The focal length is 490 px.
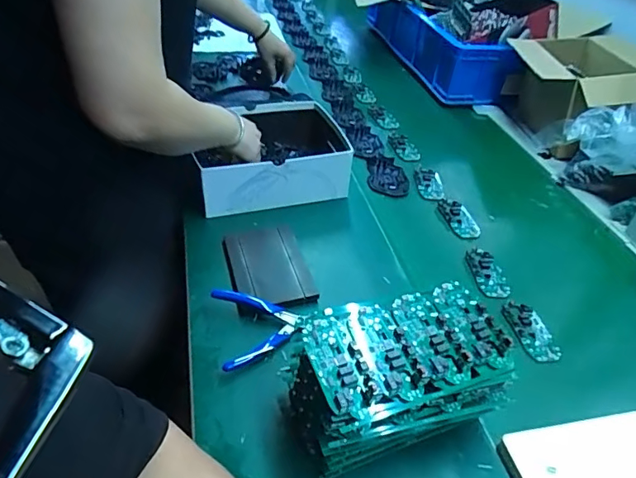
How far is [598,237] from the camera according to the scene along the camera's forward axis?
84.7cm

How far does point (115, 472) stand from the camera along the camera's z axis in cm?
35.3

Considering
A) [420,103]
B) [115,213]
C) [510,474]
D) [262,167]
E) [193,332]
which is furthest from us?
[420,103]

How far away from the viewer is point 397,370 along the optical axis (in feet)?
1.396

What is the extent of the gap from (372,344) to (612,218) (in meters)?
0.621

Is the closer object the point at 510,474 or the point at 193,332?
the point at 510,474

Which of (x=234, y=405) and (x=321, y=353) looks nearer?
(x=321, y=353)

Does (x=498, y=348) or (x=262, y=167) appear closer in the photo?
(x=498, y=348)

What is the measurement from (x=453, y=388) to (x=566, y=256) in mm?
551

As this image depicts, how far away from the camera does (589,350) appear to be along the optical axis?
75.9 cm

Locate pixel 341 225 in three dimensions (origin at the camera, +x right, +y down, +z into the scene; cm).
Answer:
(3.6, -2.1, 74.0)

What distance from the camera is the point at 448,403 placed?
43.8cm

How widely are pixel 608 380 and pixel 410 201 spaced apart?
391 mm

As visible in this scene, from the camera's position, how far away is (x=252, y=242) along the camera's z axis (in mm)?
667

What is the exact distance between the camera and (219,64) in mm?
1082

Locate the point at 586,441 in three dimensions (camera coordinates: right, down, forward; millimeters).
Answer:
(269, 202, 491)

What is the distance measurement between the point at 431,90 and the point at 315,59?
27.3 cm

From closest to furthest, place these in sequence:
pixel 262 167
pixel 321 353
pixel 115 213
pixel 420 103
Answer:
pixel 321 353 < pixel 262 167 < pixel 115 213 < pixel 420 103

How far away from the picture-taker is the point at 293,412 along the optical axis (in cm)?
50.0

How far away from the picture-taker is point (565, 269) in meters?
0.861

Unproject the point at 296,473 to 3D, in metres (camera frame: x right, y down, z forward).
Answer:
(-0.020, 0.217, 0.455)

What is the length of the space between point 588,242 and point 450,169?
280 mm
